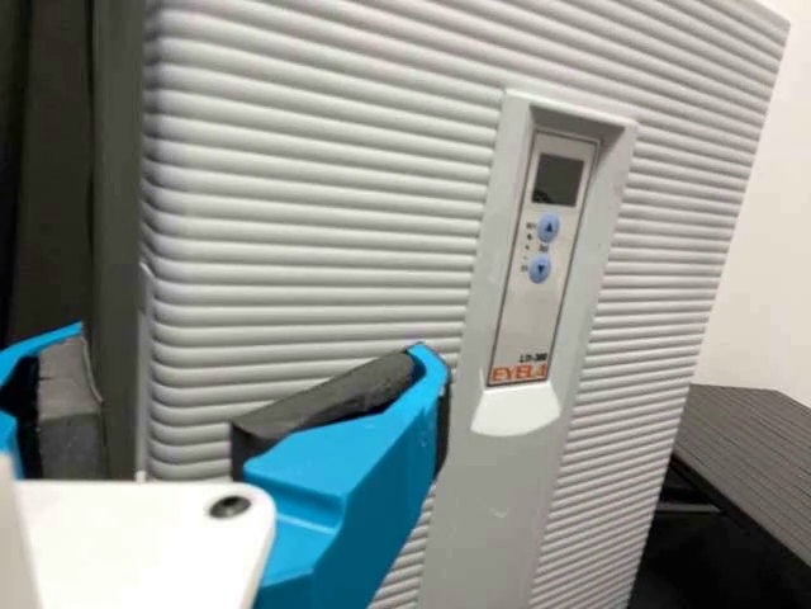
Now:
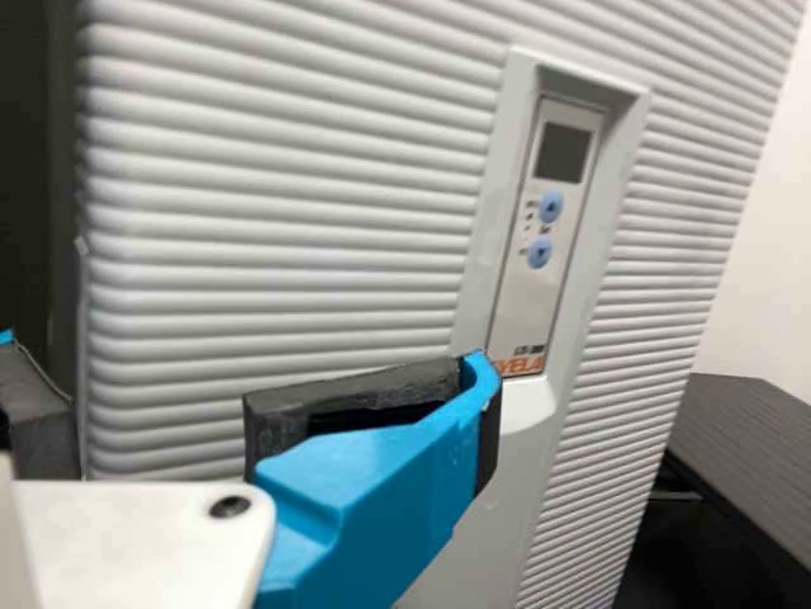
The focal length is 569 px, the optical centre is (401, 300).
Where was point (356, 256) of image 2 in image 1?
[375, 275]
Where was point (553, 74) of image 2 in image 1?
[545, 112]
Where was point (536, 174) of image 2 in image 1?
[534, 199]
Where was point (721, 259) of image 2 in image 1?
[716, 272]
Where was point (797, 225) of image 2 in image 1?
[804, 239]
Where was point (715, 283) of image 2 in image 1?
[711, 295]
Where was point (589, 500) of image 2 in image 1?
[597, 501]
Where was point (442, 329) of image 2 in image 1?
[452, 339]
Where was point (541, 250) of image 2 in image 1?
[541, 267]
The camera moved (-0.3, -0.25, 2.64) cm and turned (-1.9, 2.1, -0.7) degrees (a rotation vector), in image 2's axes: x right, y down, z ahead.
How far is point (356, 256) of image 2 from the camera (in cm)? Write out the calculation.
In image 1: (375, 275)
Lens distortion: small
Corrected for the turn = (375, 275) rotated by (1.9, -2.1, 0.7) degrees = (354, 256)
Disparity in x = 354 - 356 = -2 px, too small to triangulate
Estimated depth ≈ 18.7 cm
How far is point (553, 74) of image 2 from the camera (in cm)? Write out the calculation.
In image 1: (545, 112)
Lens distortion: small
Corrected for the turn = (545, 112) rotated by (1.9, -2.1, 0.7) degrees = (527, 94)
Disparity in x = 527 - 553 = -26 px
Pixels from centre = 527 - 401 = 126 px
Depth = (focal length × move right - pixels from centre × move ahead) / disparity = (569 × (-0.3) - 126 × 2.64) / (-26) = (-170.7 - 332.64) / (-26) = -503.34 / (-26) = 19.4 cm
